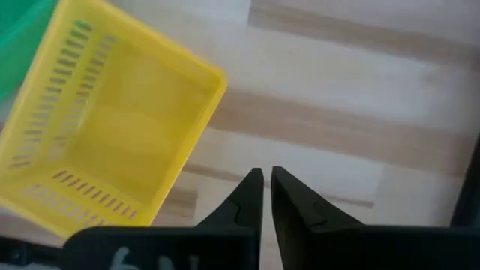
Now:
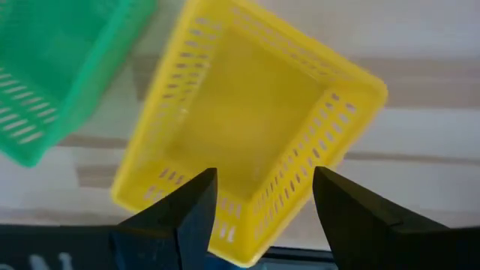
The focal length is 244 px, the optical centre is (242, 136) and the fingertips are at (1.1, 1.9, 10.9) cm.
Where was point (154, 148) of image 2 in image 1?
[44, 147]
